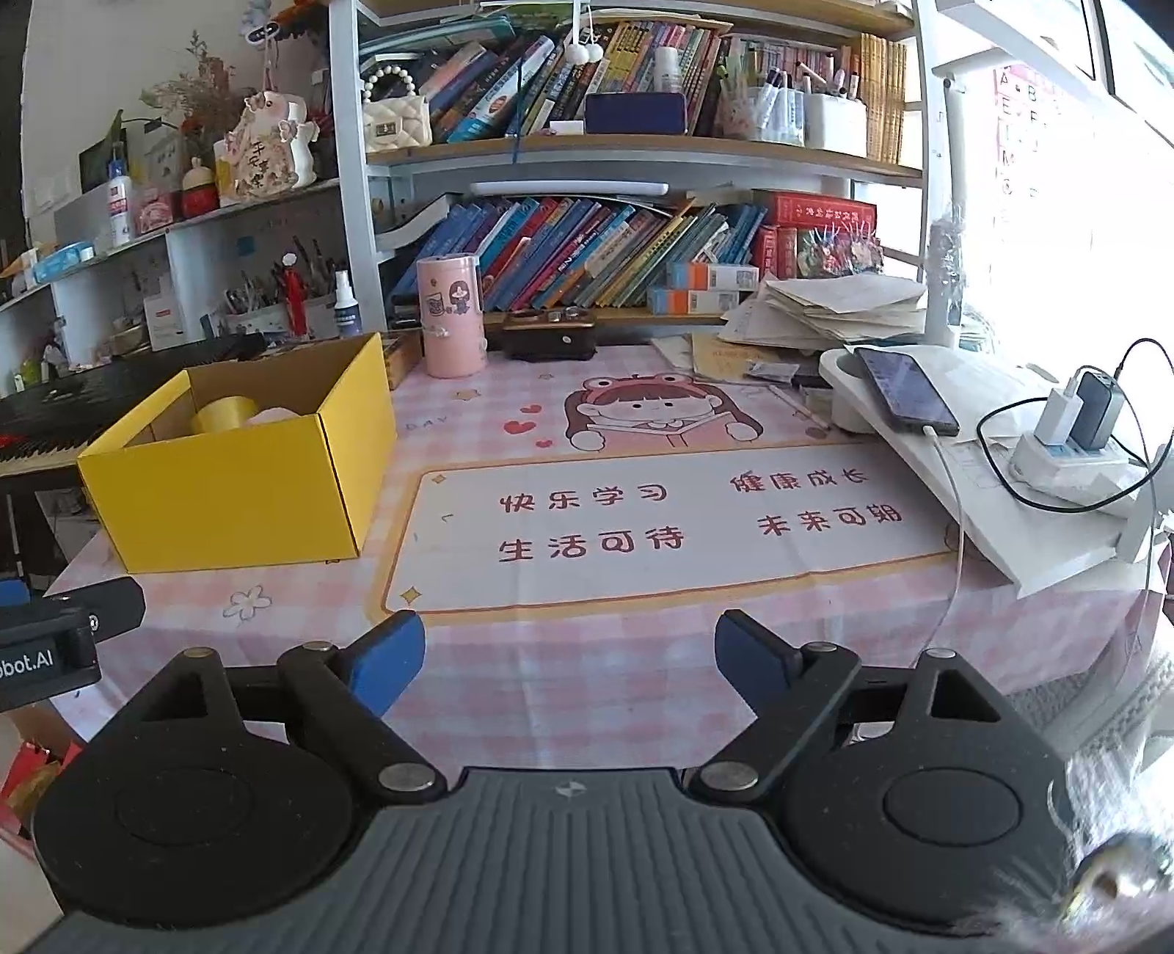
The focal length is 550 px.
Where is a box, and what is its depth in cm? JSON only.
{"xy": [283, 492], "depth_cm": 34.9}
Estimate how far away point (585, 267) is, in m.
0.836
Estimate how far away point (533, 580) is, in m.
0.361
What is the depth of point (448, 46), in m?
0.614
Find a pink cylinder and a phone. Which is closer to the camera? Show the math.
Pink cylinder: at (446, 279), depth ≈ 64.9 cm
Phone: at (910, 398), depth ≈ 43.2 cm
Depths: 43.2 < 64.9
Closer: phone
